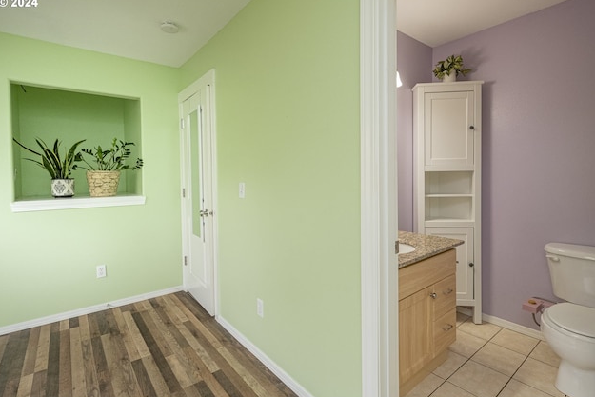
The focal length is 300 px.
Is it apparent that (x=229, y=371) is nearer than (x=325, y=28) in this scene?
No

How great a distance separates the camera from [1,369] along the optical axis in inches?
77.6

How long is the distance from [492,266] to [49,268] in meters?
3.81

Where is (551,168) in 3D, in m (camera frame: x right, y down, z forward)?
(1.88, -0.22, 2.20)

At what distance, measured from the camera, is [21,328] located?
8.20 ft

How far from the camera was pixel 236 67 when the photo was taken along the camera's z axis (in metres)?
2.16

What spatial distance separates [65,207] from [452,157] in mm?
3395

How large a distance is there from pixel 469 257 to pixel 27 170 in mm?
4173

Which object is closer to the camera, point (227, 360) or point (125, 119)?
point (227, 360)

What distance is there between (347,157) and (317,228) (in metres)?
0.40

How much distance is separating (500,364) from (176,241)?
3013 mm

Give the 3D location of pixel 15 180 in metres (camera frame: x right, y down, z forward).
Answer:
(-2.51, -0.16, 2.69)

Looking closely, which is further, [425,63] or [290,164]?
[425,63]

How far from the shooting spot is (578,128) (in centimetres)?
208

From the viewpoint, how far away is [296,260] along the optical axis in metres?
1.68

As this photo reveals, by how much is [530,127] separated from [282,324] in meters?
2.34

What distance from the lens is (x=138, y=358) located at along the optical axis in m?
2.06

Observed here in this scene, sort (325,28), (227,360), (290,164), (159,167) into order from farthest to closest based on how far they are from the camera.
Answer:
(159,167)
(227,360)
(290,164)
(325,28)

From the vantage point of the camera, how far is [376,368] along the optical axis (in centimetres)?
124

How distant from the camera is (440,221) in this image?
2584mm

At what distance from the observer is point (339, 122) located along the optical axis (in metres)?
1.38

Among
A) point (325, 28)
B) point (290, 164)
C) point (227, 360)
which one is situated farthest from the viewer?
point (227, 360)

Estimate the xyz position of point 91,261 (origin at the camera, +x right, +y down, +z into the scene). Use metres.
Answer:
(-1.91, 0.58, 2.80)
